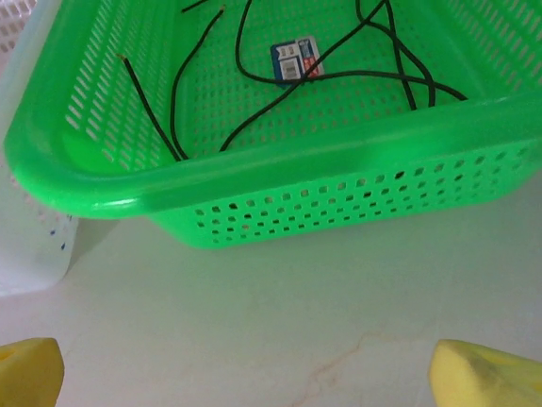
> In the wrist-mounted camera's picture, how far above or below the tool's aim does the green basket near x=341, y=155 appear? Answer in millimetres. Roughly is fine.
44 mm up
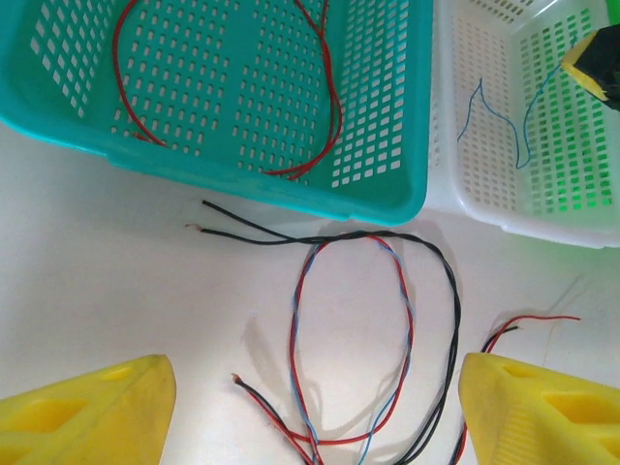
> In the wrist-mounted camera's picture, how far above or below the tool's aim does the teal basket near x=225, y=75 appear? Answer in millimetres. Roughly is fine.
52 mm up
